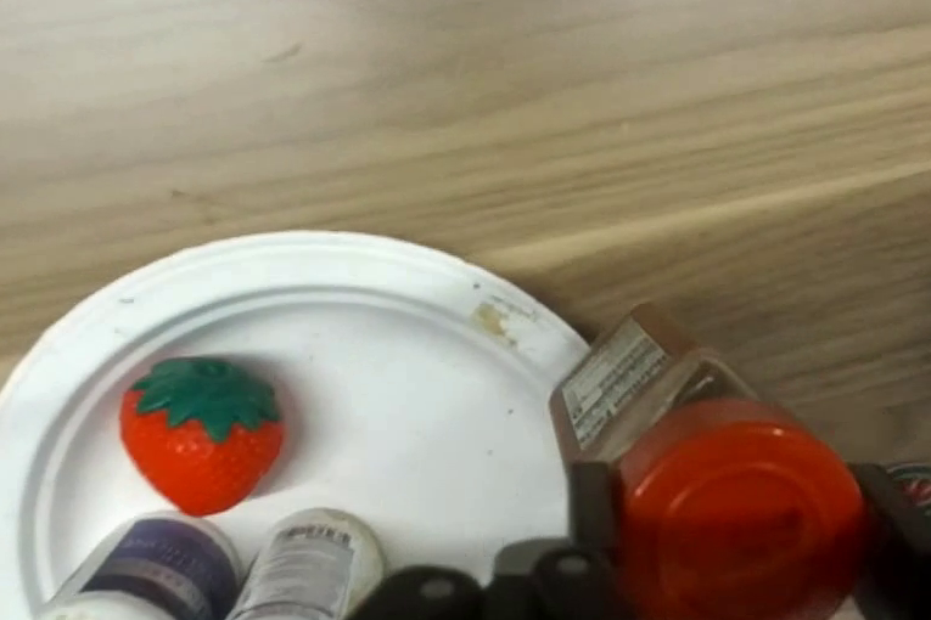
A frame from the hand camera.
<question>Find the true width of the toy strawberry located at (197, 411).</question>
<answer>4.1 cm</answer>
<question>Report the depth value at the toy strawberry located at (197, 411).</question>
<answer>23.6 cm</answer>
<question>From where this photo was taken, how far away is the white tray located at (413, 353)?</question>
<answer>28.1 cm</answer>
